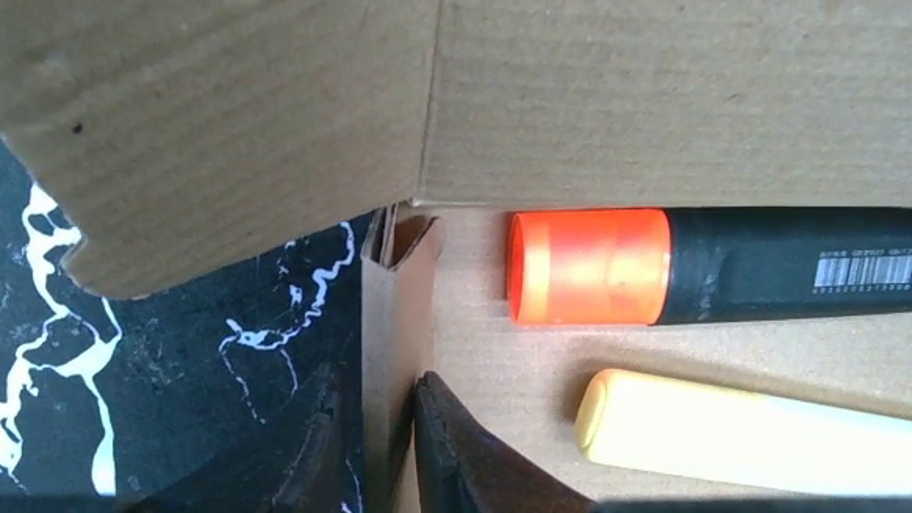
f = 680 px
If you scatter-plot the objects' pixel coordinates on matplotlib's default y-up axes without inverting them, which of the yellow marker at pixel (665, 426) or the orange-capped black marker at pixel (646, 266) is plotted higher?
The yellow marker
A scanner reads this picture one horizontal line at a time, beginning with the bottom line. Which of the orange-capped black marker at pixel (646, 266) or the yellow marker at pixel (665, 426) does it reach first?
The yellow marker
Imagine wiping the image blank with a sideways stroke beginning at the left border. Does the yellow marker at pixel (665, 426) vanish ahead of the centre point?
No
